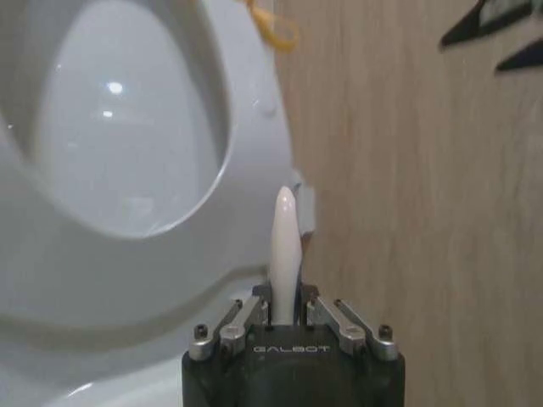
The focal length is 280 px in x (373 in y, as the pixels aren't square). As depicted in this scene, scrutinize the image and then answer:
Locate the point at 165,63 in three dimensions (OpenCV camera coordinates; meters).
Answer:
(-0.147, -0.147, 0.372)

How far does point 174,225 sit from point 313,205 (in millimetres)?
508

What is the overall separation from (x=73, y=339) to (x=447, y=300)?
1.864 ft

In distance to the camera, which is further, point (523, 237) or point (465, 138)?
point (465, 138)

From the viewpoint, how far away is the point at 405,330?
0.567 m

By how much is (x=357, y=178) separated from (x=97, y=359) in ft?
1.920

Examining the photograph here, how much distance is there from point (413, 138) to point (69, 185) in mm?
583

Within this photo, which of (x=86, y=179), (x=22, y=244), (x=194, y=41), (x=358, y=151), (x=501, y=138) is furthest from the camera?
(x=358, y=151)

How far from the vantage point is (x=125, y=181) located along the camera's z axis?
1.018 ft

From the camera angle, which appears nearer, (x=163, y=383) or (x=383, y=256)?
(x=163, y=383)

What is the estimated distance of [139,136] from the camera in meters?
0.332

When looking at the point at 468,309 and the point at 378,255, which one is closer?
the point at 468,309

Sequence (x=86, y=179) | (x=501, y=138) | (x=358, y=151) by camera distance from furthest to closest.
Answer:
1. (x=358, y=151)
2. (x=501, y=138)
3. (x=86, y=179)

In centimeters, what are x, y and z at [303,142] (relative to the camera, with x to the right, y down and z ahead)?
(9.2, -14.8, 83.2)

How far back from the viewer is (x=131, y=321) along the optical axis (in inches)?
9.64

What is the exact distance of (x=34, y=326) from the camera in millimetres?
207

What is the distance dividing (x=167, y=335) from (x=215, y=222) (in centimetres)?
9.4

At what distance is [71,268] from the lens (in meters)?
0.216

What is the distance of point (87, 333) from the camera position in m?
0.228

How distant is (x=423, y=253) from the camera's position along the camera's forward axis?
0.543 meters

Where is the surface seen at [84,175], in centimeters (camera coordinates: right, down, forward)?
(-19.5, -2.5, 28.2)

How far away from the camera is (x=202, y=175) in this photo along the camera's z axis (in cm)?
36.6

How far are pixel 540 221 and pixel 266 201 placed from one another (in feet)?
1.384
